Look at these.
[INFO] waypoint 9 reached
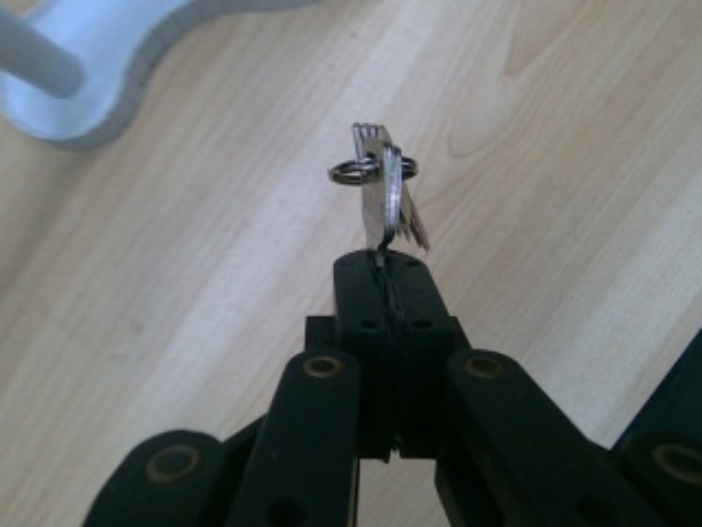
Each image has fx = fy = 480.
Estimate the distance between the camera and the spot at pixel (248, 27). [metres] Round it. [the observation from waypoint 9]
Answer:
Approx. 0.21 m.
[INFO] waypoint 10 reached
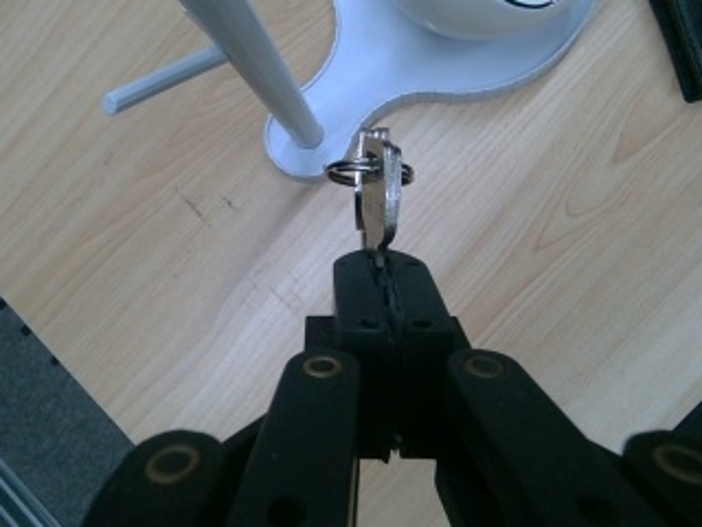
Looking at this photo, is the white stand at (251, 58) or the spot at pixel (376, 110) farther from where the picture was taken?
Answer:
The spot at pixel (376, 110).
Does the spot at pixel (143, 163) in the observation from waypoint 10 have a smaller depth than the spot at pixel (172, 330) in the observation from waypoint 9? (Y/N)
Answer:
N.
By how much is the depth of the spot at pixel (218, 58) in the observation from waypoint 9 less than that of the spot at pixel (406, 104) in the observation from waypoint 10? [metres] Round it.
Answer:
0.11 m.
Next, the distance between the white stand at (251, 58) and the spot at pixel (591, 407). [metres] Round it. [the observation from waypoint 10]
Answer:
Approx. 0.27 m.
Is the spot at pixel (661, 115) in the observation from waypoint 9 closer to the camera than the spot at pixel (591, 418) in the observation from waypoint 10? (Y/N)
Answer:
Y.
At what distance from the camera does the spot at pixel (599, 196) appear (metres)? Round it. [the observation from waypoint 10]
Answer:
Approx. 0.30 m.
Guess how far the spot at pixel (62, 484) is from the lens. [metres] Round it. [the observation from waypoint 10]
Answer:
Approx. 0.97 m.
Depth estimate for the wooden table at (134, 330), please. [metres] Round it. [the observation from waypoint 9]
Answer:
Approx. 0.21 m.
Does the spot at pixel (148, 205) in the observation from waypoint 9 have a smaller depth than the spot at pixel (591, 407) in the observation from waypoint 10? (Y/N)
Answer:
Y.
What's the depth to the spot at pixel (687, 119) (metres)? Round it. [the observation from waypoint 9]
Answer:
Approx. 0.21 m.
